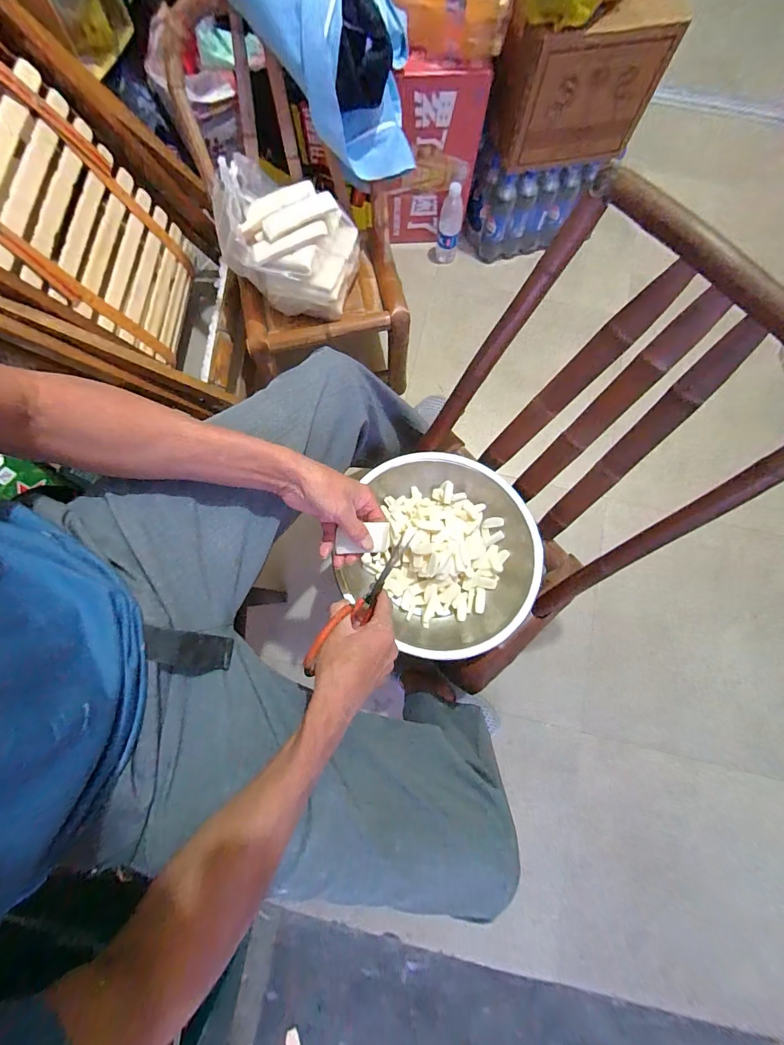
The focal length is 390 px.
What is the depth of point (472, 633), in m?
0.628
